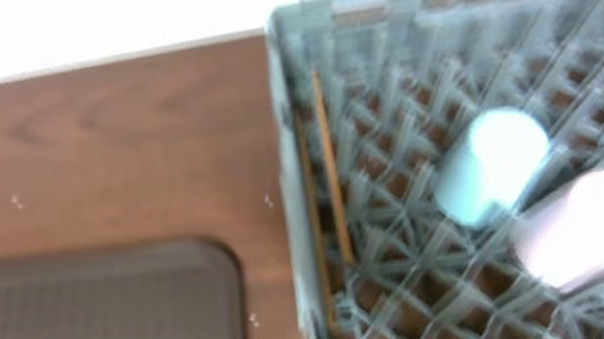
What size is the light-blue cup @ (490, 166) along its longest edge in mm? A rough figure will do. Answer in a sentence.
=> The true length of the light-blue cup @ (490, 166), not its pixel size, is 102 mm.
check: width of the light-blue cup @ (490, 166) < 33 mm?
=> No.
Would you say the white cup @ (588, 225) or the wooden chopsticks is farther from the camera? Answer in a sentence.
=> In this photo, of the white cup @ (588, 225) and the wooden chopsticks, the more distant one is the wooden chopsticks.
